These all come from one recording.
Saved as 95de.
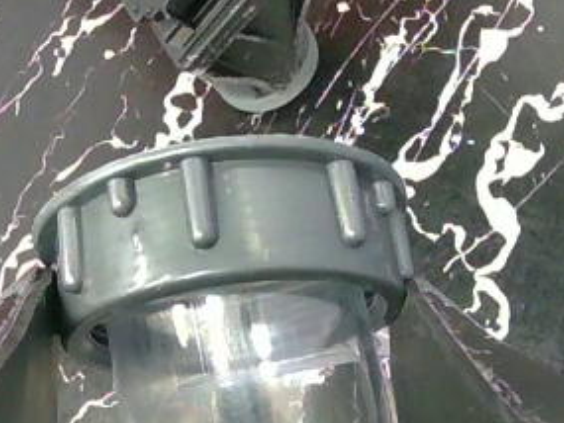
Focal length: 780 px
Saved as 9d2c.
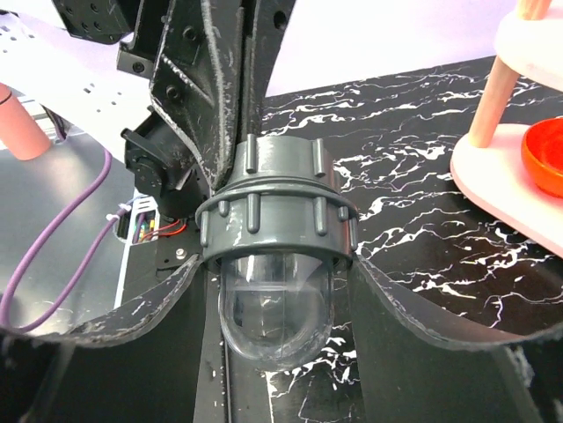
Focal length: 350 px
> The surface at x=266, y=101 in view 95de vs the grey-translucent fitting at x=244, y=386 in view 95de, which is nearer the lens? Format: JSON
{"answer": "grey-translucent fitting at x=244, y=386 in view 95de"}
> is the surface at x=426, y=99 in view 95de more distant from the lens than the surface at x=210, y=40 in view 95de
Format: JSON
{"answer": true}
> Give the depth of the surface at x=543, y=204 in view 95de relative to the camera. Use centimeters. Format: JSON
{"answer_cm": 34}
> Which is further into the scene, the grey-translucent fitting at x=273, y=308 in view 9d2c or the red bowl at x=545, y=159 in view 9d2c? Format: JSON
{"answer": "red bowl"}
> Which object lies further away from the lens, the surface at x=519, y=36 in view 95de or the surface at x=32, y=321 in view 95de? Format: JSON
{"answer": "surface at x=519, y=36 in view 95de"}
